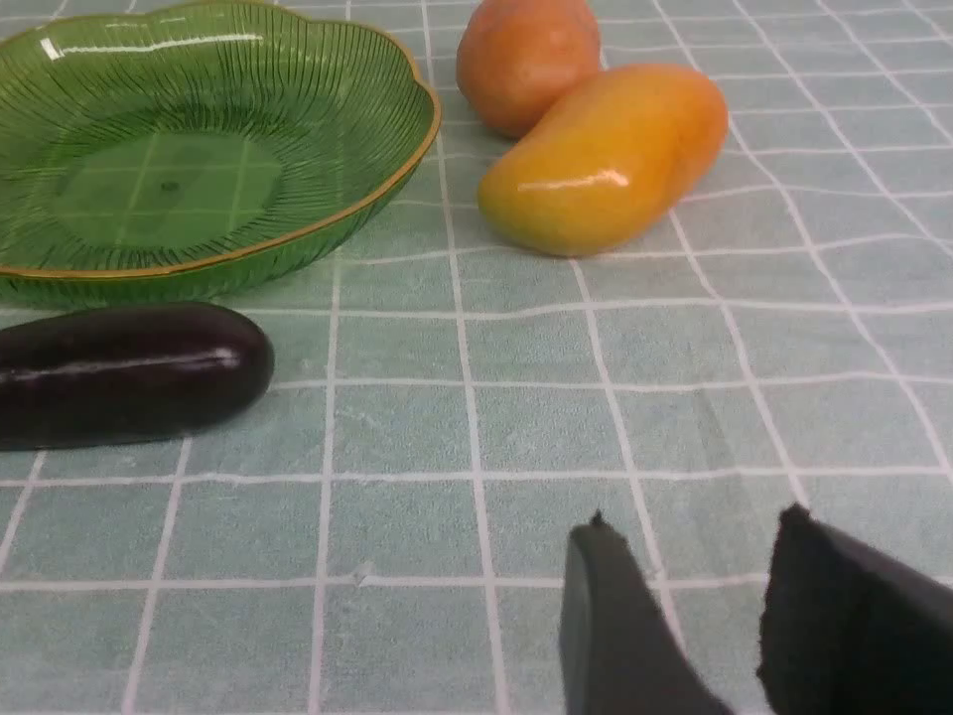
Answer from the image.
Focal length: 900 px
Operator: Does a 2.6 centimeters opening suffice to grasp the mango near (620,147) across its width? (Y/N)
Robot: N
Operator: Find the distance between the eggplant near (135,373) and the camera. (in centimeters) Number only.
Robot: 28.0
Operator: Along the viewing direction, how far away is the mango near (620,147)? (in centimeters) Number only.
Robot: 34.7
